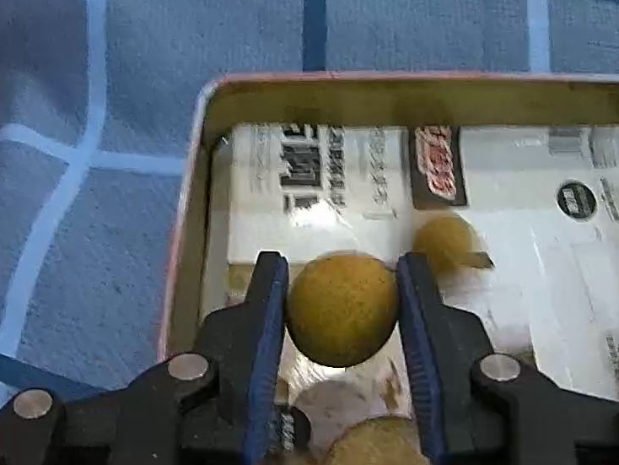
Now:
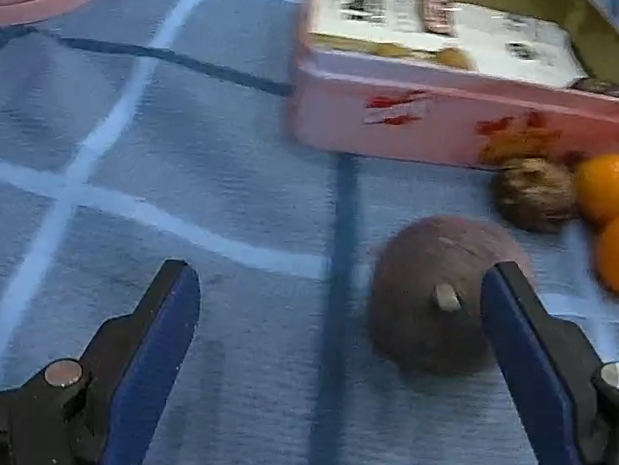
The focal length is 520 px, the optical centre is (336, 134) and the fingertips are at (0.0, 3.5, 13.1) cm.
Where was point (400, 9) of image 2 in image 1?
[374, 165]
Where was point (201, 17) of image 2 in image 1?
[62, 261]
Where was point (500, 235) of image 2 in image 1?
out of view
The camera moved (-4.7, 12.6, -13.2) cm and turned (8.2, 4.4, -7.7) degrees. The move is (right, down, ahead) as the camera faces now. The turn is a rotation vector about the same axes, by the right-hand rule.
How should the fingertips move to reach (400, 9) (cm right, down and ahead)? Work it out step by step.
In image 1: (374, 165)
Lens distortion: small
With the camera's turn undone = (374, 165) rotated by (-8.2, -4.4, 7.7) degrees = (325, 243)
Disparity in y = 243 - 9 = 234 px
Pixels from centre = 243 - 134 = 109 px
Depth = (focal length × move down - pixels from centre × move ahead) / disparity = (520 × 12.6 - 109 × (-13.2)) / 234 = (6552 - (-1438.8)) / 234 = 7990.8 / 234 = 34.1 cm
Right of the camera ≈ 4.3 cm
Down from the camera ≈ -8.4 cm
Offset = (right, down, depth) - fingertips = (4.3, -8.4, 34.1) - (0.0, 3.5, 13.1) = (4.3, -11.9, 21.0) cm
Between the fingers? no
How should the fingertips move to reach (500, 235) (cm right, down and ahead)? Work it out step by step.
In image 1: out of view, so can't triangulate
Depth ≈ 14.4 cm
Right of the camera ≈ 4.8 cm
Down from the camera ≈ 2.9 cm
Offset = (right, down, depth) - fingertips = (4.8, 2.9, 14.4) - (0.0, 3.5, 13.1) = (4.8, -0.6, 1.3) cm
Between the fingers? maybe
